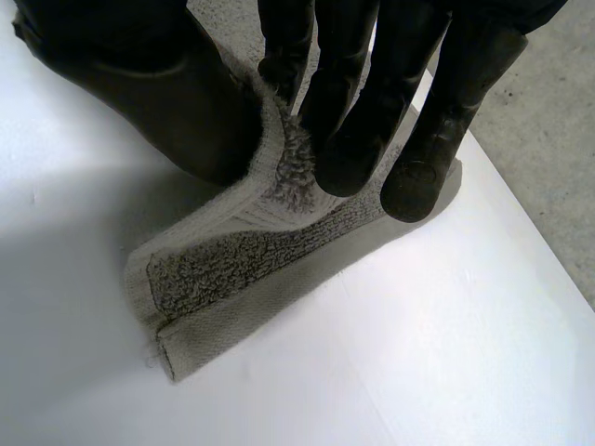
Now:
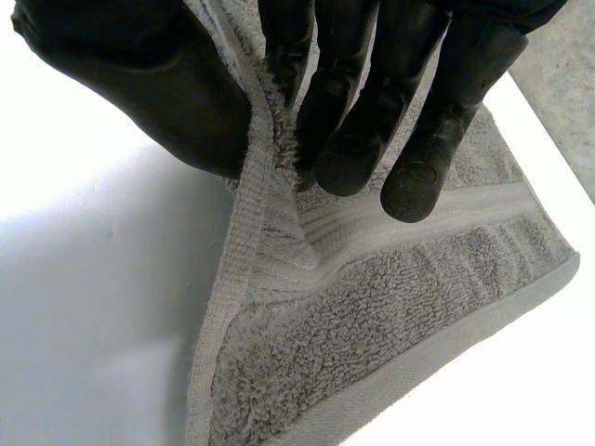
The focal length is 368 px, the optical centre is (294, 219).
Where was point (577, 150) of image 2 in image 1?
[484, 129]
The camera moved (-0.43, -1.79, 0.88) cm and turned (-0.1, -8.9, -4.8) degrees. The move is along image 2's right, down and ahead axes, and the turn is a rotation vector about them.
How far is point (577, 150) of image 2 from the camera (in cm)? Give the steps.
Same point in image 1: (484, 129)
Lens distortion: small
Corrected for the turn = (484, 129) rotated by (0.1, 8.9, 4.8) degrees = (571, 139)
Parallax in y = 139 - 150 = -11 px
Pixels from centre = 139 - 219 = -80 px
Depth = (focal length * move down - pixels from centre * move ahead) / parallax = (368 * (-1.79) - (-80) * 0.88) / (-11) = (-658.72 - (-70.4)) / (-11) = -588.32 / (-11) = 53.5 cm
